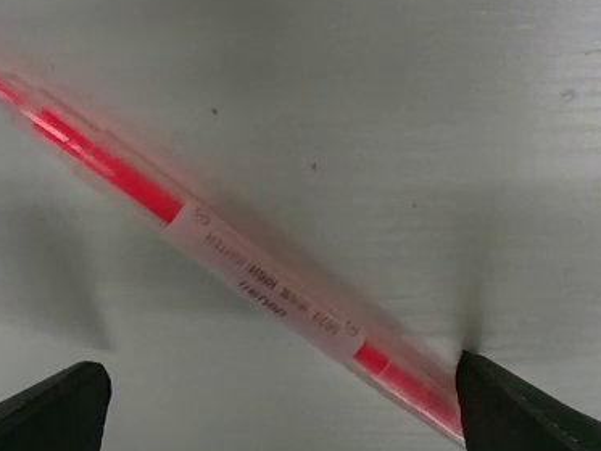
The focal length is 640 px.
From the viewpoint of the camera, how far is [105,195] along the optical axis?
5.12 inches

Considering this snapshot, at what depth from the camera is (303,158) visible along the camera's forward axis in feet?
0.398

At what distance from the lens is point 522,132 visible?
0.114 m

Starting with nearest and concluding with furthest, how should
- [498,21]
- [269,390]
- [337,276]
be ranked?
[498,21] → [337,276] → [269,390]

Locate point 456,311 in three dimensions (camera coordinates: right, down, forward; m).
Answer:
(0.034, 0.019, 0.138)

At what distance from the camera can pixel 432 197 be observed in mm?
123

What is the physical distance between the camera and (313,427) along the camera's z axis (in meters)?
0.164

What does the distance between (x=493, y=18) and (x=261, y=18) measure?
0.122 feet

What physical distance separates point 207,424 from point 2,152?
86mm

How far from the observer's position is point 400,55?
0.358ft

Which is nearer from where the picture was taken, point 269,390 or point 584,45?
point 584,45

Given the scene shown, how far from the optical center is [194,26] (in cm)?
11.0

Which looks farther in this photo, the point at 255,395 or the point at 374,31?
the point at 255,395

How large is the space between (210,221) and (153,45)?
0.115ft

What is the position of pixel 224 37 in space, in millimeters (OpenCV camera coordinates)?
(-13, -31, 110)

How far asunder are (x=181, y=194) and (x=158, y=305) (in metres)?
0.032

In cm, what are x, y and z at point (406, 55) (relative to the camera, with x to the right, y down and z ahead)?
(1.8, -2.8, 10.9)

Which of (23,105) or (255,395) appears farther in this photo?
(255,395)

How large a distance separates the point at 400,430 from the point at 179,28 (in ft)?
0.363

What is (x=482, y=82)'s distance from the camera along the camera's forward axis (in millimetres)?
110

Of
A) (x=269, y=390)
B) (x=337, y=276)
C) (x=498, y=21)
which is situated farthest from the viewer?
(x=269, y=390)

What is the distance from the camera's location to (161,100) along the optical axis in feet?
0.386

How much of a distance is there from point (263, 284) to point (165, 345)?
0.108 ft
